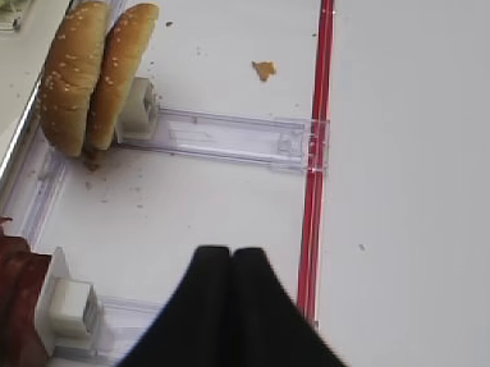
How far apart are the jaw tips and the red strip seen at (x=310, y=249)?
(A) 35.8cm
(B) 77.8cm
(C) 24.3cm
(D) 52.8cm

C

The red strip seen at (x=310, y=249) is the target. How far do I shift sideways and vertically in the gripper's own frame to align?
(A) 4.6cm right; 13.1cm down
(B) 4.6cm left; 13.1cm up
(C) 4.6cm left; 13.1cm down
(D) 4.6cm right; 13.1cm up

A

